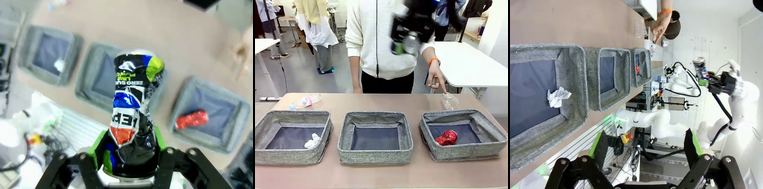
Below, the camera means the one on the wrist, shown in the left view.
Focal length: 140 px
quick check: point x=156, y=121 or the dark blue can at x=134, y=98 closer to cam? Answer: I'd say the dark blue can at x=134, y=98.
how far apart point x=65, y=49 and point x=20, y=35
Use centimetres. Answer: It's about 180.3cm.
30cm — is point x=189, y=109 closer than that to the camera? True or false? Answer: False.
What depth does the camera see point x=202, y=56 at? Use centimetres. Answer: About 47.4cm.
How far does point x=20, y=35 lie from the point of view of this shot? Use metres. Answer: Roughly 1.585m.
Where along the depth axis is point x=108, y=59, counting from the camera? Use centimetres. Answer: Close to 53.1cm.
